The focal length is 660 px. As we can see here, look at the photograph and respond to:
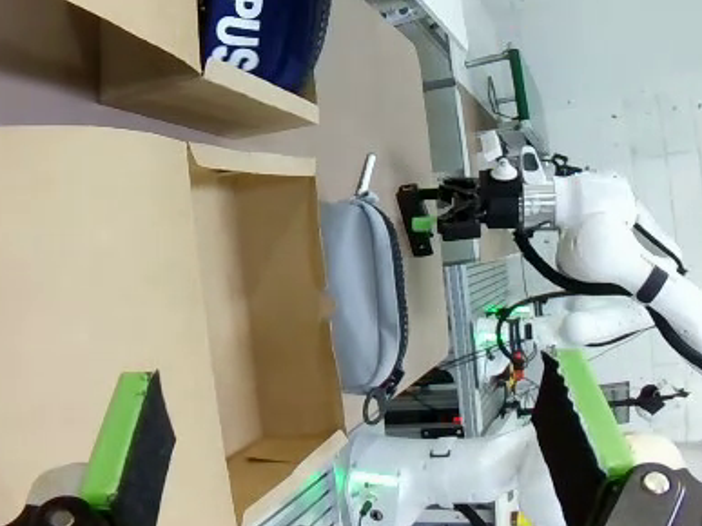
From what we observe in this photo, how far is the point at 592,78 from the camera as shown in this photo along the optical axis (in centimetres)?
337.2

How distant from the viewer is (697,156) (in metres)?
3.202

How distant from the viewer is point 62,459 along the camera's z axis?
10.16 inches

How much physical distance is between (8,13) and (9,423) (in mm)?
251

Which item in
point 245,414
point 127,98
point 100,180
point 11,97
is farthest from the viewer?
point 245,414

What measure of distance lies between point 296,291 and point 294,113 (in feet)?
0.514

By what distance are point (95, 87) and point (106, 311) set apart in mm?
195

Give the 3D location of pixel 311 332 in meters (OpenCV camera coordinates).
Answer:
(-0.034, 0.061, 0.568)

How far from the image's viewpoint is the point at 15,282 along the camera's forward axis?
248 mm

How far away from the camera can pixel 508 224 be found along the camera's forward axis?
0.989 m

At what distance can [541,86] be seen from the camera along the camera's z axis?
3.477 meters

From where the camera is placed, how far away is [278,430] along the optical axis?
0.581m

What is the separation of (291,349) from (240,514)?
0.201 metres

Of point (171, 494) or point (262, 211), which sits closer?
point (171, 494)

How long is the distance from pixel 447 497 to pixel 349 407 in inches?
14.62

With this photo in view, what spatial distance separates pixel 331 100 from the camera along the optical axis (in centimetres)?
79.4

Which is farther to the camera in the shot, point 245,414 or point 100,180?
point 245,414

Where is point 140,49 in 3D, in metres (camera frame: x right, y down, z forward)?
(-0.137, -0.138, 0.397)

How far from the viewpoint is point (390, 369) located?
2.259ft

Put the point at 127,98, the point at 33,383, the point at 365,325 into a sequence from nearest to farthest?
the point at 33,383 → the point at 127,98 → the point at 365,325

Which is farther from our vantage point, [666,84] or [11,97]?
[666,84]

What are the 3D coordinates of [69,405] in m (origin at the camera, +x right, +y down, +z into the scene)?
(-0.123, 0.064, 0.267)

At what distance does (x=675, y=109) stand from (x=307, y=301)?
10.931 ft
